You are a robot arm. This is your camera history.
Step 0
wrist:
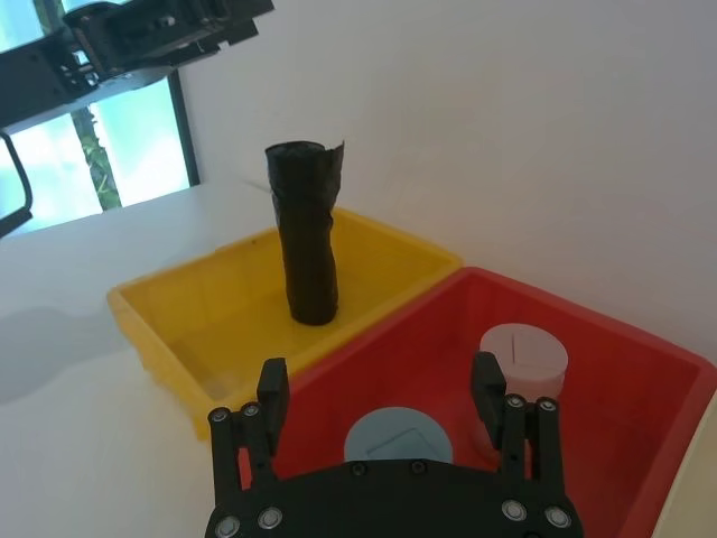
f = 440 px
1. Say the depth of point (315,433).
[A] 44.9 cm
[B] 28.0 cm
B
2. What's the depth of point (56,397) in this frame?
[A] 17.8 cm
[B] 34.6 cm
B
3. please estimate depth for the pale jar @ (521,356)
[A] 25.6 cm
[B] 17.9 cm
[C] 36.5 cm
A
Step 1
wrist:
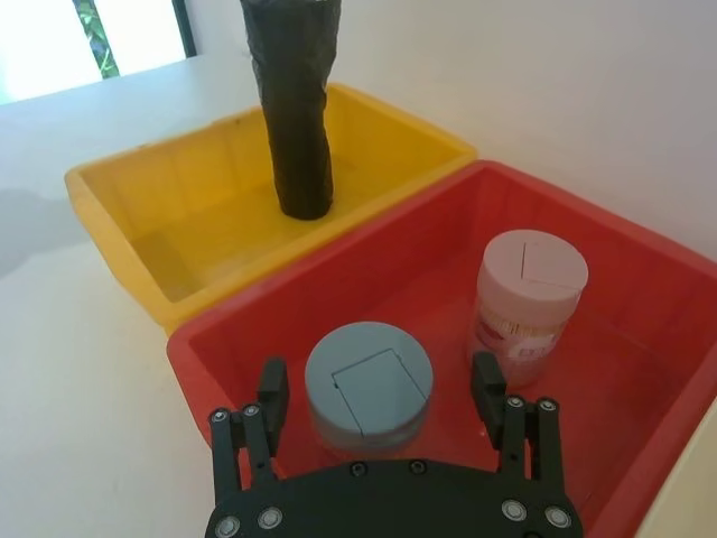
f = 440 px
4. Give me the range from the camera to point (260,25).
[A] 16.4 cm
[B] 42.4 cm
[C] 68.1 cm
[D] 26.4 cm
D
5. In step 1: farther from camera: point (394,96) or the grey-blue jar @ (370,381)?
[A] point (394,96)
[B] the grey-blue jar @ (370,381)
A
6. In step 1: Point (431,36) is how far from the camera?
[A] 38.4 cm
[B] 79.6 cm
A
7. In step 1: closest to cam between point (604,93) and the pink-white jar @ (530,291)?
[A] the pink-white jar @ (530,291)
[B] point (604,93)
A
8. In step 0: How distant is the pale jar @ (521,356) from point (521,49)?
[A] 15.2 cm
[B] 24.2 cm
B
